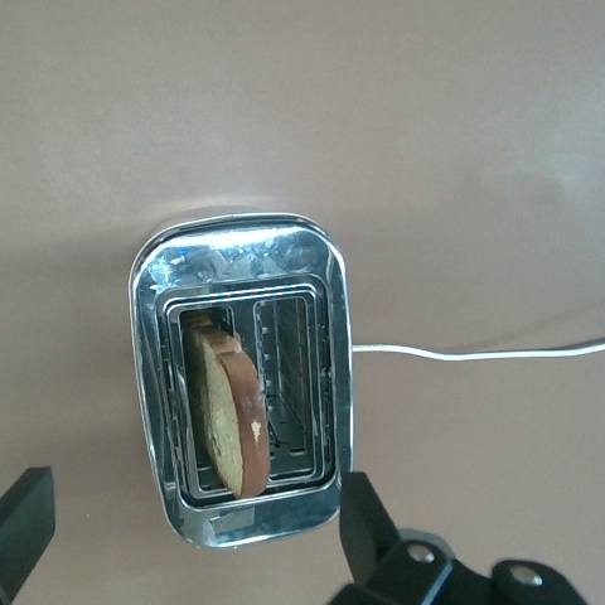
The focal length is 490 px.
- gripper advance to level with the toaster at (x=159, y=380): 17.7 centimetres.
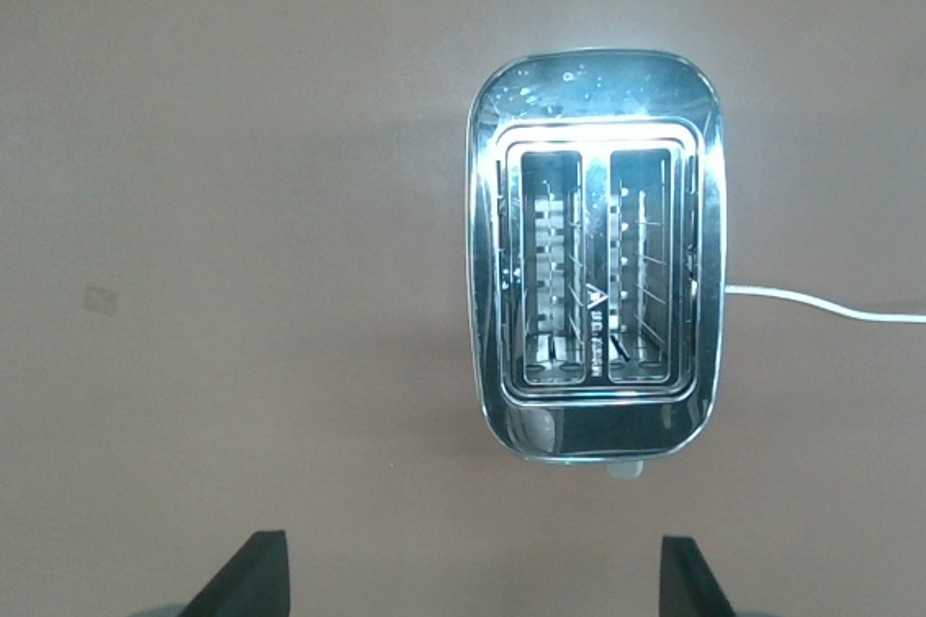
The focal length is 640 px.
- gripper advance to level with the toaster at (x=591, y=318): 22.9 centimetres.
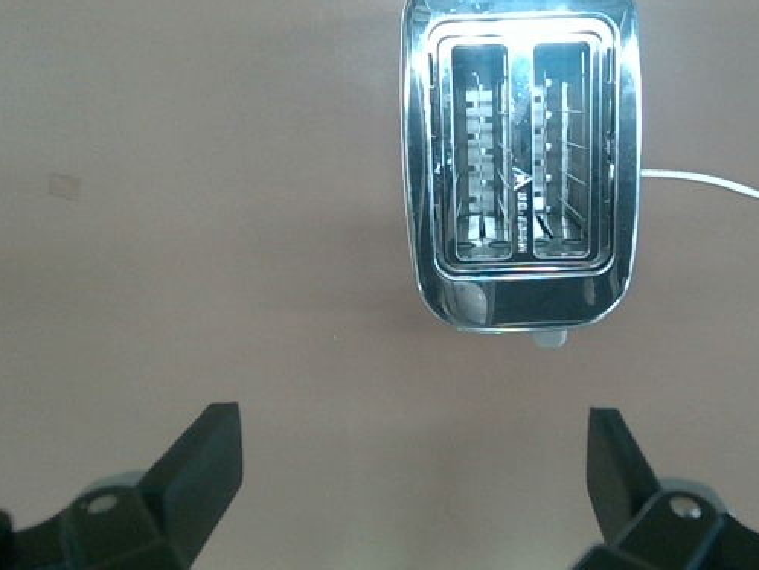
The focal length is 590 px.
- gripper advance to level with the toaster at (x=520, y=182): 23.2 centimetres.
